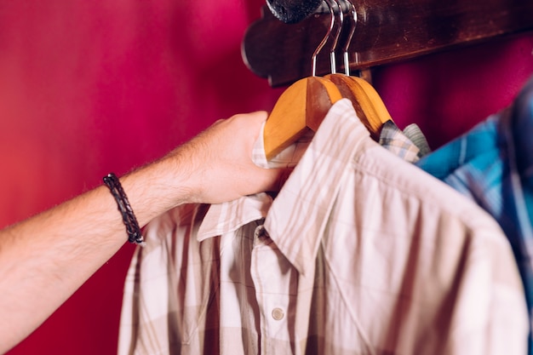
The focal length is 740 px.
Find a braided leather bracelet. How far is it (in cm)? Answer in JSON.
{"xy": [124, 209], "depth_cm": 75.0}
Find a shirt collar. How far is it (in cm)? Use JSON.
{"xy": [298, 189], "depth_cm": 68.5}
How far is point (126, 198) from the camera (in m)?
0.749
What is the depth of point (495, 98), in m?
0.752
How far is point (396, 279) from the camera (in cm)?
60.8
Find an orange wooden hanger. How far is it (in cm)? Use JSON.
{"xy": [298, 112], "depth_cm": 71.2}
